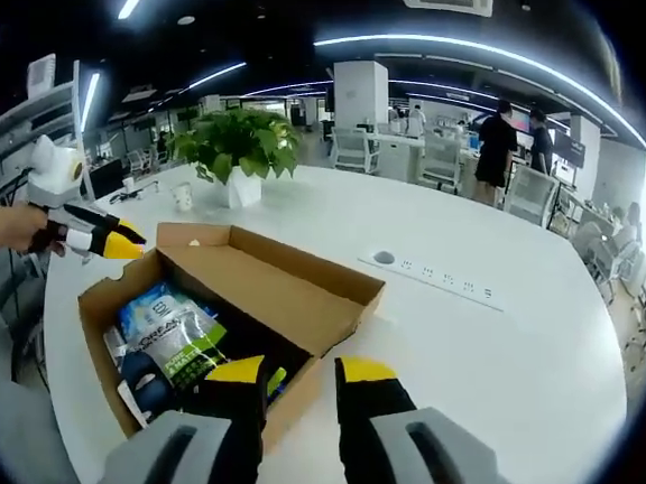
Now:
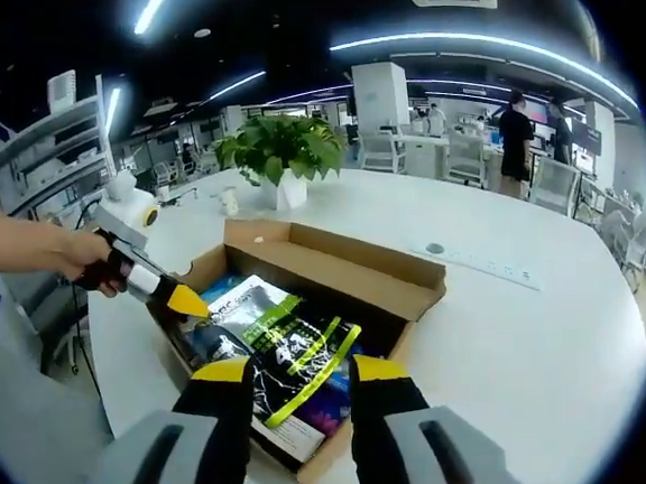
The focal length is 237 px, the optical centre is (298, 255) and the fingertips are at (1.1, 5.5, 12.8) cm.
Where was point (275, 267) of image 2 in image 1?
[197, 279]
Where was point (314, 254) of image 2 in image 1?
[249, 263]
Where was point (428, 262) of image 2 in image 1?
[368, 277]
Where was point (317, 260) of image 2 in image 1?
[250, 270]
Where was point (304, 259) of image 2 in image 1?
[234, 269]
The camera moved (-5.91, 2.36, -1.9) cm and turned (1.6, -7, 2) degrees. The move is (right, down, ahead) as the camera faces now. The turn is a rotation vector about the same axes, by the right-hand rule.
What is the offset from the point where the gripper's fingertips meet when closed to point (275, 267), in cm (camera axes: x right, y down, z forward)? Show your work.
Same point in image 1: (197, 279)
Lens distortion: too large to triangulate
Depth by eye: about 28.4 cm
Right of the camera = (x - centre x) * depth / focal length = (275 - 298) * 28.4 / 237 = -2.8 cm
Down from the camera = (y - centre y) * depth / focal length = (267 - 255) * 28.4 / 237 = 1.4 cm
Offset = (right, down, depth) - fingertips = (-2.8, 1.4, 28.4) - (1.1, 5.5, 12.8) = (-3.9, -4.1, 15.6) cm
If I closed now, would that point be between the fingertips? no
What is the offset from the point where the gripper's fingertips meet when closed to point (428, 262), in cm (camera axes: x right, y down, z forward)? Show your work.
Same point in image 1: (368, 277)
Lens distortion: too large to triangulate
Depth by eye: about 29.9 cm
Right of the camera: about 18.6 cm
Down from the camera: about 1.0 cm
Offset = (right, down, depth) - fingertips = (18.6, 1.0, 29.9) - (1.1, 5.5, 12.8) = (17.5, -4.5, 17.1) cm
If I closed now, would that point be between the fingertips? no
